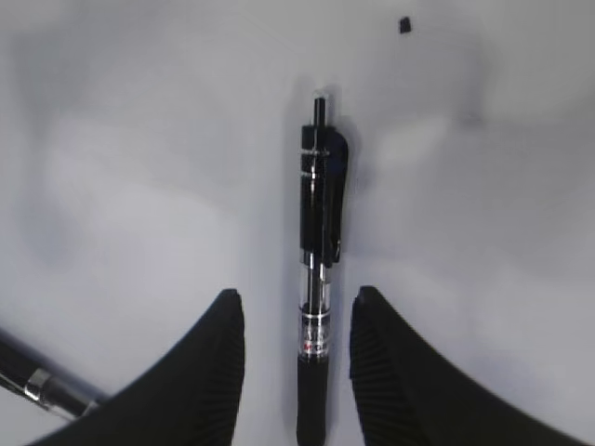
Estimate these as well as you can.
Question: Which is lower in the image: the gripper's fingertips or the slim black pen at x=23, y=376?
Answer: the slim black pen at x=23, y=376

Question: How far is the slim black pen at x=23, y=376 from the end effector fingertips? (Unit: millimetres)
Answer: 121 millimeters

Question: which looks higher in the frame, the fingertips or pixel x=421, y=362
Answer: the fingertips

